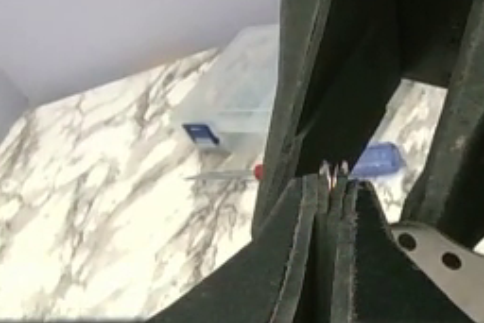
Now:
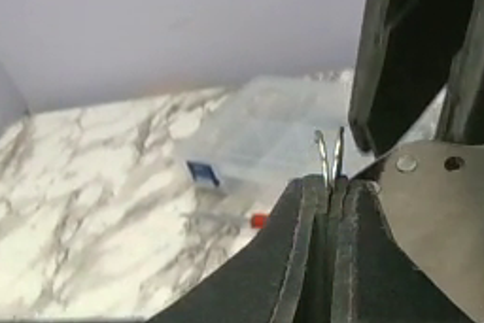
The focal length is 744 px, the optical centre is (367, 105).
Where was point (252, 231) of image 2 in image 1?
[258, 183]
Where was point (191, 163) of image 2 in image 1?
[188, 125]
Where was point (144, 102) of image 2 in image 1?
[141, 76]
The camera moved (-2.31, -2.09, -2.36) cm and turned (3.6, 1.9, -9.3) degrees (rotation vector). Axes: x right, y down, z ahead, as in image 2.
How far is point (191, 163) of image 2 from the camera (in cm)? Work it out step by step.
Match in image 1: (188, 125)
Lens distortion: small
With the camera's turn undone = (188, 125) rotated by (-3.6, -1.9, 9.3) degrees = (157, 141)
Shift in x = 157 − 191 = -34 px
Pixels from centre = 157 − 367 = -210 px
Depth = (focal length × move right − pixels from centre × move ahead) ÷ shift = (744 × (-2.31) − (-210) × (-2.36)) ÷ (-34) = (-1718.64 − 495.6) ÷ (-34) = -2214.24 ÷ (-34) = 65.1 cm
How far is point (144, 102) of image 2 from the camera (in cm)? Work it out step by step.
Match in image 1: (141, 76)
Lens distortion: small
With the camera's turn undone = (141, 76) rotated by (-3.6, -1.9, 9.3) degrees = (118, 84)
Shift in x = 118 − 144 = -26 px
Pixels from centre = 118 − 367 = -249 px
Depth = (focal length × move right − pixels from centre × move ahead) ÷ shift = (744 × (-2.31) − (-249) × (-2.36)) ÷ (-26) = (-1718.64 − 587.64) ÷ (-26) = -2306.28 ÷ (-26) = 88.7 cm
